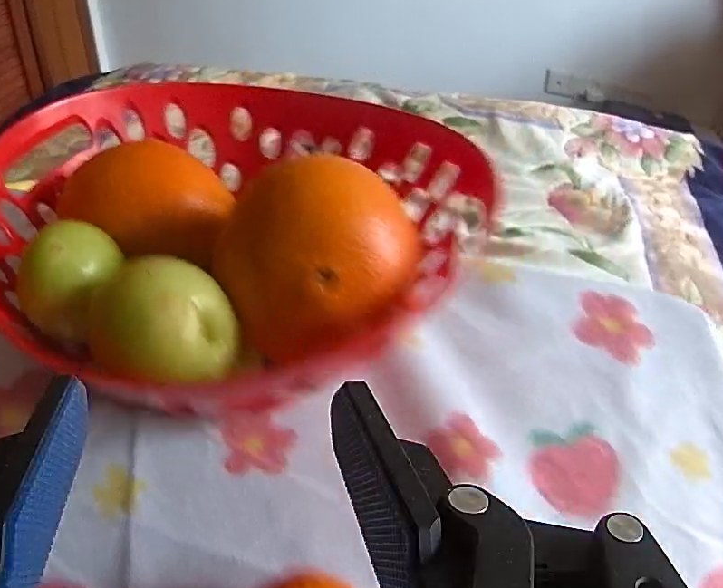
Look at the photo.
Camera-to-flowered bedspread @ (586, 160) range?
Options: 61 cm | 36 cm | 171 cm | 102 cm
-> 102 cm
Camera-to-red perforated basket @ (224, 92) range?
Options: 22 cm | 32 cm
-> 32 cm
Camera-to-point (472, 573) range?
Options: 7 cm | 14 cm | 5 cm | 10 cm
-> 7 cm
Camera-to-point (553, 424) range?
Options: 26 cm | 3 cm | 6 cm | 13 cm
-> 26 cm
